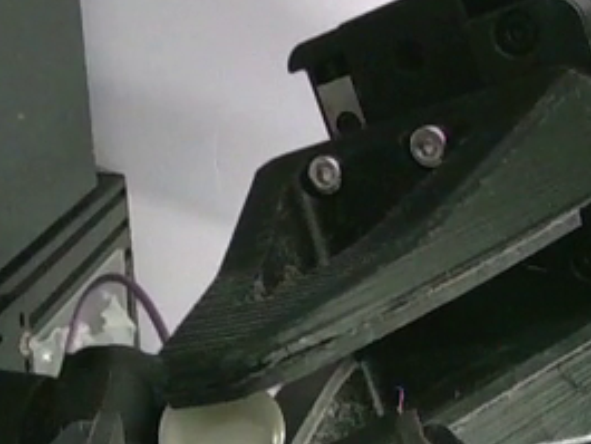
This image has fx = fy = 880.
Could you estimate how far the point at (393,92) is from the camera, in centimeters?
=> ~17.1 cm
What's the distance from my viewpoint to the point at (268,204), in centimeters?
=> ~15.3 cm
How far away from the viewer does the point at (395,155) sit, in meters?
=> ~0.151 m
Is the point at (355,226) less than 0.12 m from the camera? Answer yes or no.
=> no
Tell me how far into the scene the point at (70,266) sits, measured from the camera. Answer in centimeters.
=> ~68.0 cm
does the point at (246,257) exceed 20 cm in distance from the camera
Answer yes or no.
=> no
